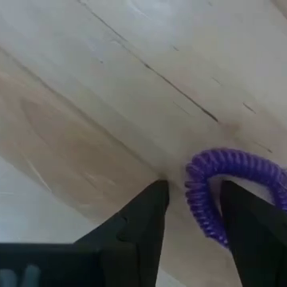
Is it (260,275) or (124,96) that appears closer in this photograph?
(260,275)

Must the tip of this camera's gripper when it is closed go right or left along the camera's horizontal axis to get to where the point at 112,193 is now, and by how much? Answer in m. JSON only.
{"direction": "left", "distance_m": 0.033}

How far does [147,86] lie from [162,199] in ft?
0.13

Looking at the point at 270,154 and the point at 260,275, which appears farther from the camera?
the point at 270,154

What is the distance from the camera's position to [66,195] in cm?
10.5

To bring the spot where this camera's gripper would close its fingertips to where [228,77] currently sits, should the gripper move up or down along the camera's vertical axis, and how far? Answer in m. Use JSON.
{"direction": "up", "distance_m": 0.043}

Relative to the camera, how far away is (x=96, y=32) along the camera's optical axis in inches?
3.52

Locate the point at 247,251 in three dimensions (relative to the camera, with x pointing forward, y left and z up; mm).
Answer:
(75, -31, -33)

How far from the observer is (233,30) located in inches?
3.44

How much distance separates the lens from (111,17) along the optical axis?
0.289ft

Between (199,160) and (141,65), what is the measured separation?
0.134ft

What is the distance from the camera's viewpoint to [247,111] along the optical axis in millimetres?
94

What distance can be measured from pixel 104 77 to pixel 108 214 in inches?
2.11

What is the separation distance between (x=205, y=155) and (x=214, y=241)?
0.04 metres

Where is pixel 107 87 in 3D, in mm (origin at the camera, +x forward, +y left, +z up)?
(94, 13, 20)

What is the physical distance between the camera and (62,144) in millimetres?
100

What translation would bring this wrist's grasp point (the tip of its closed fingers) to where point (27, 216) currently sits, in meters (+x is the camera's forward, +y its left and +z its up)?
(0.000, 0.067, -0.010)

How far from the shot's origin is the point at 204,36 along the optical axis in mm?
88

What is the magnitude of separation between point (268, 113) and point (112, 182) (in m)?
0.07

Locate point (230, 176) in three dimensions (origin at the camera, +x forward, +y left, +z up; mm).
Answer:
(101, -35, -13)

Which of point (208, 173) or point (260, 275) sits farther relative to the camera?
point (208, 173)

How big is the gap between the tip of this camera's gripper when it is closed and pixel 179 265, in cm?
3.5

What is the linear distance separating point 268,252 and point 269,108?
5.4 cm

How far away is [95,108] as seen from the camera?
0.315 feet

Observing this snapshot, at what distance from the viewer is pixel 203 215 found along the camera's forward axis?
0.332 ft
